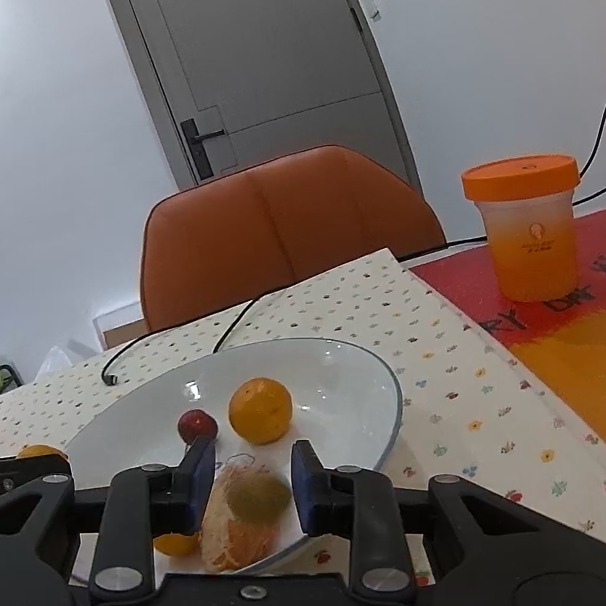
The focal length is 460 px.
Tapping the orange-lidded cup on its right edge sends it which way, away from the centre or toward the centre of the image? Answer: toward the centre
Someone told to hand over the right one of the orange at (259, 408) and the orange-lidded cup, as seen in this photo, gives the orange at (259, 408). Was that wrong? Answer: yes
